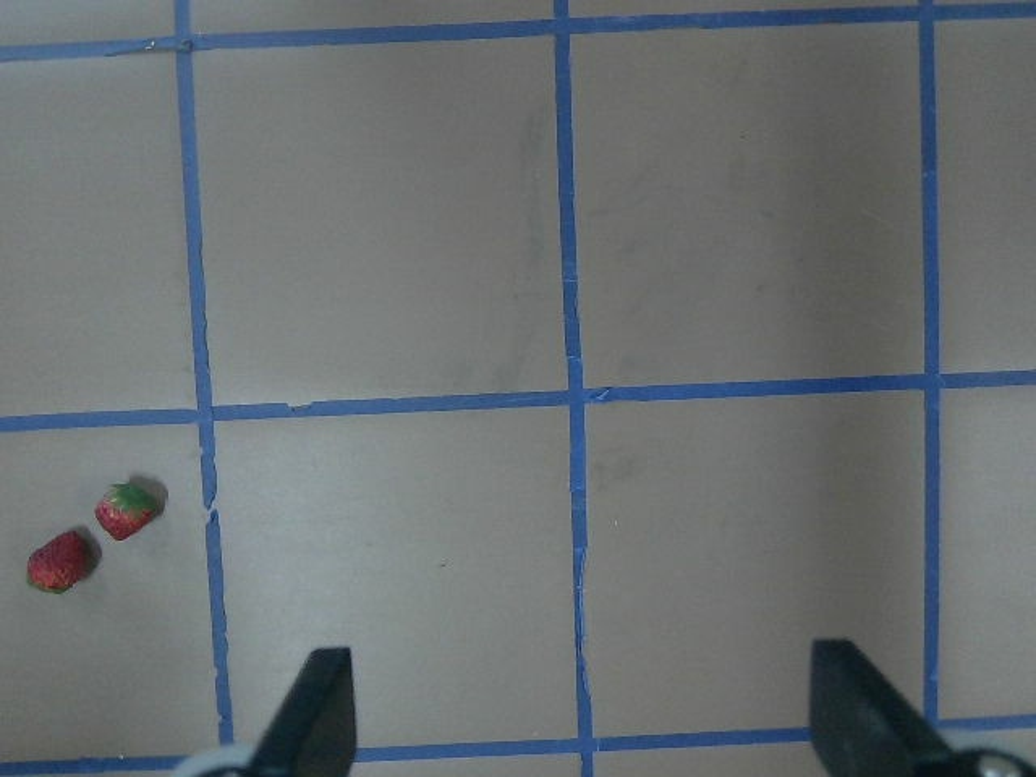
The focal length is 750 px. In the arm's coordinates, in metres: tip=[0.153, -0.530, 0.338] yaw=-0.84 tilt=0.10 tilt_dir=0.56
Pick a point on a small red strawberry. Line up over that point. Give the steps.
Small red strawberry: pixel (127, 509)
Spot straight below the gripper: (536, 477)
Error right in the picture ≈ -0.257 m
Error up in the picture ≈ -0.010 m
Picture right, in the arm's axes = (cos(yaw), sin(yaw)) = (cos(-0.84), sin(-0.84)) = (0.667, -0.745)
Picture up, in the arm's axes = (-sin(yaw), cos(yaw)) = (0.745, 0.667)
Move = error right * picture right + error up * picture up = -0.257 * (0.667, -0.745) + (-0.010) * (0.745, 0.667) = (-0.179, 0.185) m
Goal = tip + move = (0.153, -0.530) + (-0.179, 0.185) = (-0.026, -0.345) m
Length of the move = sqrt((-0.179)^2 + 0.185^2) = 0.257 m
Already lined up (within 0.02 m)? 0.257 >= 0.02, so no
